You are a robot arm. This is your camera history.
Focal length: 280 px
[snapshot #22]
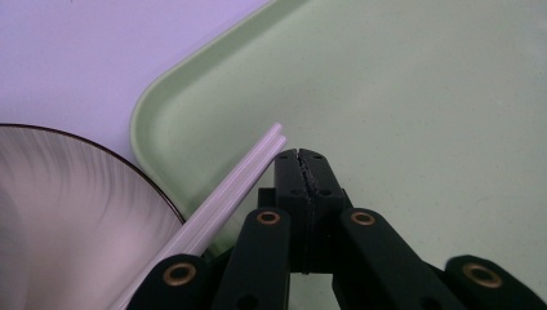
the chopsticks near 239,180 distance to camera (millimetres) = 94
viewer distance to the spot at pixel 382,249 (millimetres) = 60
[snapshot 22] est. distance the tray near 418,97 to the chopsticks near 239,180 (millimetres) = 113
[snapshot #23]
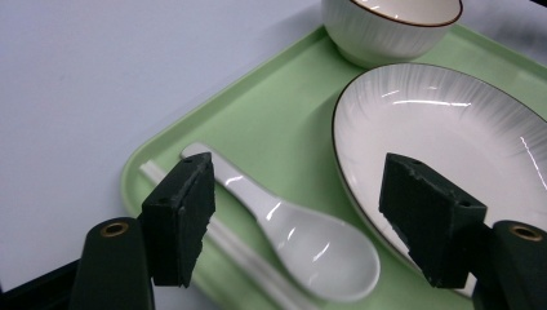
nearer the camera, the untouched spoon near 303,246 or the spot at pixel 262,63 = untouched spoon near 303,246
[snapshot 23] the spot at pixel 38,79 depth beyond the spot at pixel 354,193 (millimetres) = 45
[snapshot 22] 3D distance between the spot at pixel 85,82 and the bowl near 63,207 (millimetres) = 77
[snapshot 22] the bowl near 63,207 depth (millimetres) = 113
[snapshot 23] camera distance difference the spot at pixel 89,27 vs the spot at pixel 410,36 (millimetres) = 39
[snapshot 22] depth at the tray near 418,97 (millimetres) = 151
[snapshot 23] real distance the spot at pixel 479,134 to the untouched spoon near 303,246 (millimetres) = 190
